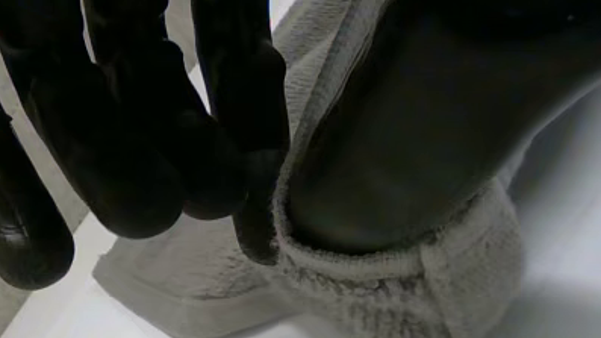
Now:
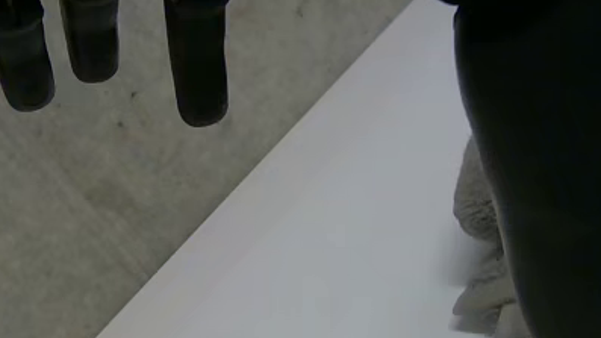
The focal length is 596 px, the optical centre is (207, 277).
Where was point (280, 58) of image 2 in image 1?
out of view
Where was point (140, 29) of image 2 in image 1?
out of view
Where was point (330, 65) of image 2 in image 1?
out of view
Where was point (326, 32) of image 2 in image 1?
out of view
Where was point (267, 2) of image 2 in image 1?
out of view
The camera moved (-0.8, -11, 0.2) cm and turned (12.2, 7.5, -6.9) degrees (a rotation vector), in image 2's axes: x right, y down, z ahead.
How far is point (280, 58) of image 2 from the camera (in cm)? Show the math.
In image 1: out of view, so can't triangulate
Depth by eye ≈ 78.7 cm
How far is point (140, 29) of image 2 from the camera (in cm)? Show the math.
In image 1: out of view, so can't triangulate
Depth by eye ≈ 68.7 cm
